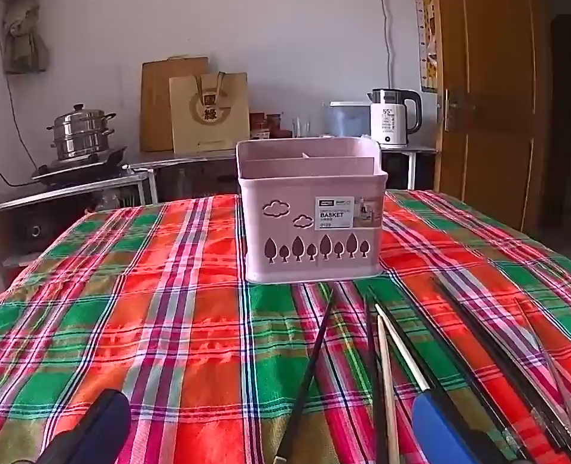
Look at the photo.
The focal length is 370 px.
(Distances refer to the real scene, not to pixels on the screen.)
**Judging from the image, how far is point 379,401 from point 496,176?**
167.5 cm

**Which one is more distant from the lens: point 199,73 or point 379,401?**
point 199,73

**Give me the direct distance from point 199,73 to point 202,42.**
17.5 cm

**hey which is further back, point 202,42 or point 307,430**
point 202,42

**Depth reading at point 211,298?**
34.6 cm

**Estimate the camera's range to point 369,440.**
18.5 cm

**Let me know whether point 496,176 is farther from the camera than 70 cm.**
yes

